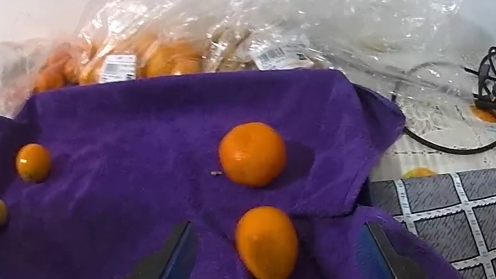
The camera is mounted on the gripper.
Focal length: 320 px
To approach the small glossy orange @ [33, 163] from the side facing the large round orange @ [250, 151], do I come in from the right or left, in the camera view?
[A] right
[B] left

[A]

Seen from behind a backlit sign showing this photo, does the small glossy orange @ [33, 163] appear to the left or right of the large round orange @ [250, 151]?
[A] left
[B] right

[B]

